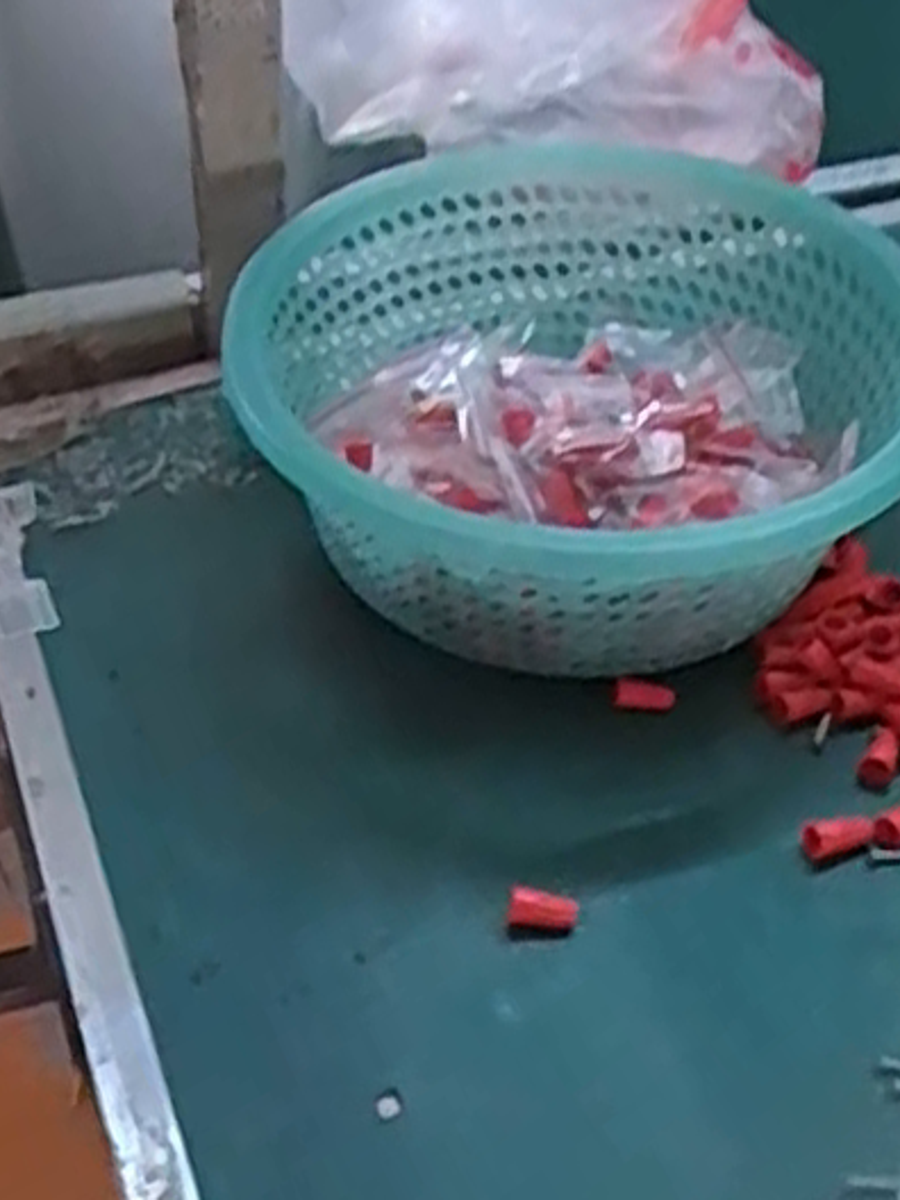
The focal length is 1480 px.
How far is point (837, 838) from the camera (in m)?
0.508
